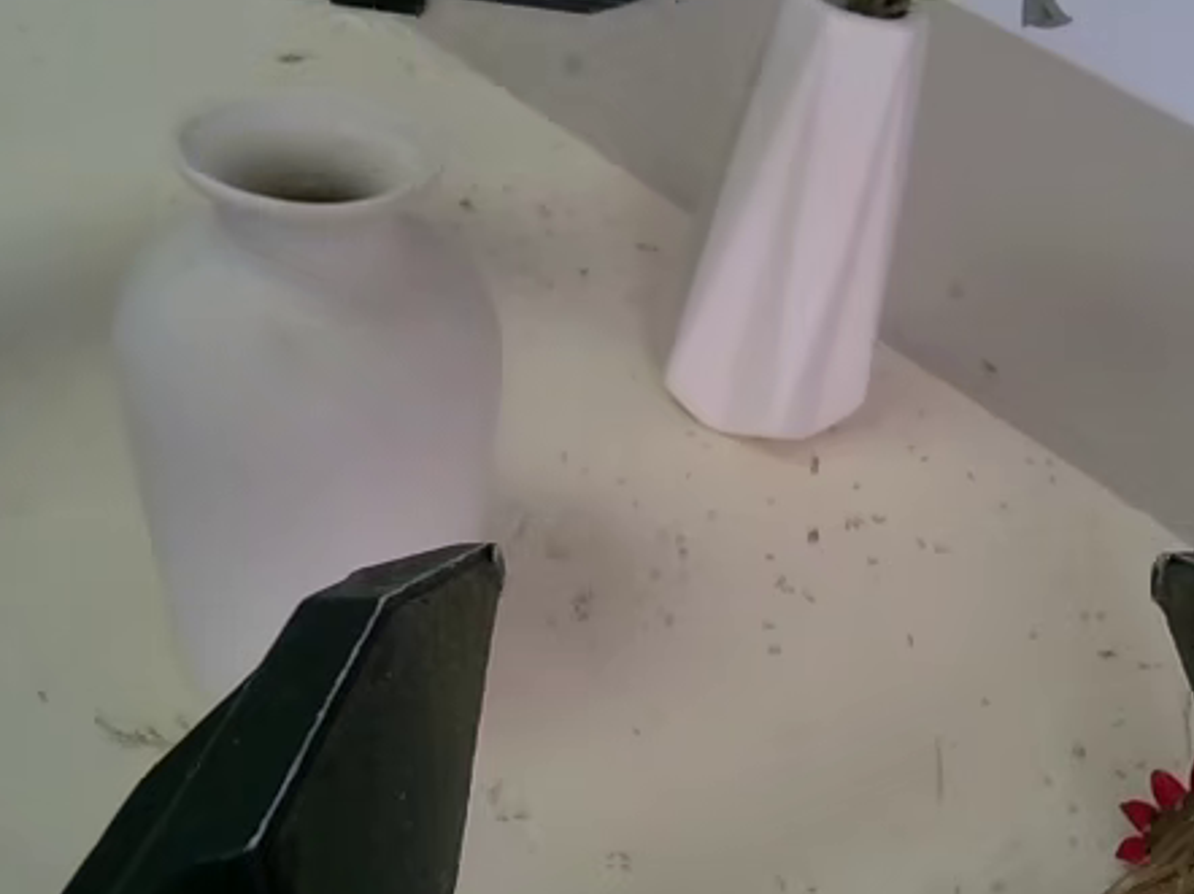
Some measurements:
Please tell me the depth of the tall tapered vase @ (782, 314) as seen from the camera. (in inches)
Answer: The depth is 13.5 inches.
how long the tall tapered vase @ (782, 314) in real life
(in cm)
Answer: Somewhere around 14.0 centimeters.
